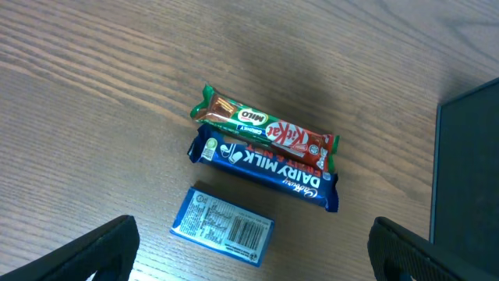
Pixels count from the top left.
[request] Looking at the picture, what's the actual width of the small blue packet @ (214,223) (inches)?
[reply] 1.4 in
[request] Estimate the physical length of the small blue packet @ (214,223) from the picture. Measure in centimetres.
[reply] 7.5 cm
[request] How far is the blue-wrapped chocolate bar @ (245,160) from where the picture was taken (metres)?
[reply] 0.223 m
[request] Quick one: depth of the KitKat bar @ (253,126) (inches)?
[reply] 9.0 in
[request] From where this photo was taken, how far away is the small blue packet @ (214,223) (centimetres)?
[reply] 20.0 cm
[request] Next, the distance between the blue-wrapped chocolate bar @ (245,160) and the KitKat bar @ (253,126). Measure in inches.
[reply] 1.3 in
